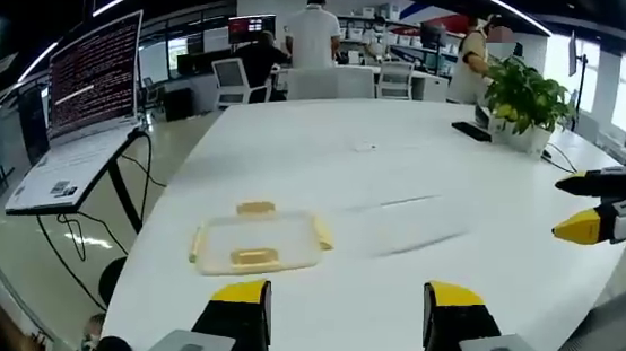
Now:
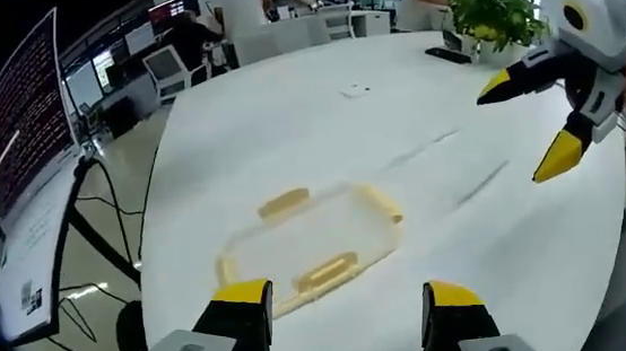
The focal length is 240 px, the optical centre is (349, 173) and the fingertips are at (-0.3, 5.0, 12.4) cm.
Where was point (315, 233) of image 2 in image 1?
[266, 235]
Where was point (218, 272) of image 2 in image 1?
[193, 240]
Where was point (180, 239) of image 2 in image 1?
[181, 210]
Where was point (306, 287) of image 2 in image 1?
[237, 261]
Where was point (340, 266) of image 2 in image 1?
[263, 256]
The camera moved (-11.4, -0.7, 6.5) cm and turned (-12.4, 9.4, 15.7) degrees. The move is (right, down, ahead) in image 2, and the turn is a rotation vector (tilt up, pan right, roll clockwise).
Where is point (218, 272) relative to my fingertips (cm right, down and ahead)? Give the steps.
In image 1: (193, 240)
Lens distortion: too large to triangulate
Depth: about 21.6 cm
Right of the camera: about -14.2 cm
Down from the camera: about 10.7 cm
From the fingertips = (right, down, depth) - fingertips = (-14.2, 10.7, 21.6) - (-0.3, 5.0, 12.4) = (-13.9, 5.7, 9.2) cm
If I closed now, would that point be between the fingertips? no
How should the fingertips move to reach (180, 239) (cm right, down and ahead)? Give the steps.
In image 1: (181, 210)
Lens distortion: too large to triangulate
Depth: about 24.7 cm
Right of the camera: about -22.0 cm
Down from the camera: about 8.6 cm
From the fingertips = (right, down, depth) - fingertips = (-22.0, 8.6, 24.7) - (-0.3, 5.0, 12.4) = (-21.7, 3.6, 12.3) cm
If I closed now, would that point be between the fingertips? no
